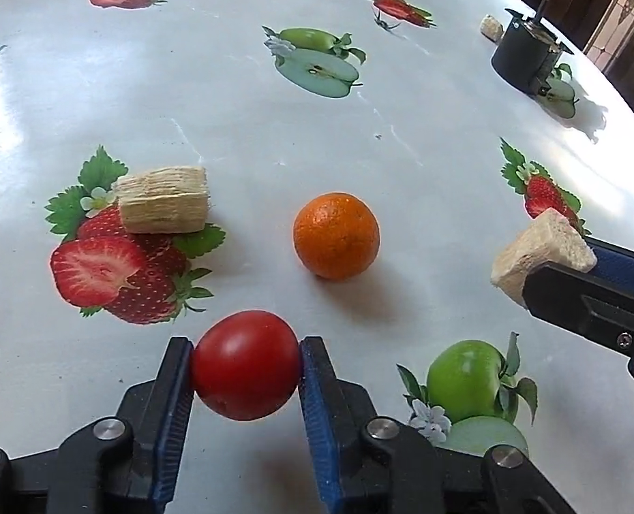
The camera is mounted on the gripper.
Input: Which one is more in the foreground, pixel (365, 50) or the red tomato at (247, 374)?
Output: The red tomato at (247, 374).
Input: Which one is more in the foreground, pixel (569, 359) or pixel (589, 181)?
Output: Pixel (569, 359).
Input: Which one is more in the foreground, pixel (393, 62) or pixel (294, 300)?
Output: Pixel (294, 300).
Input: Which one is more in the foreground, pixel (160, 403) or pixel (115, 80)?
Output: Pixel (160, 403).
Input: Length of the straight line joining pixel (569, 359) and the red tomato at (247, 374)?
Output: 18.7cm.
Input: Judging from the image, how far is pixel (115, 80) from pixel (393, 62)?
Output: 20.6cm.
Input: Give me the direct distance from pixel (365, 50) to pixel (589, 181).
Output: 21.8cm.
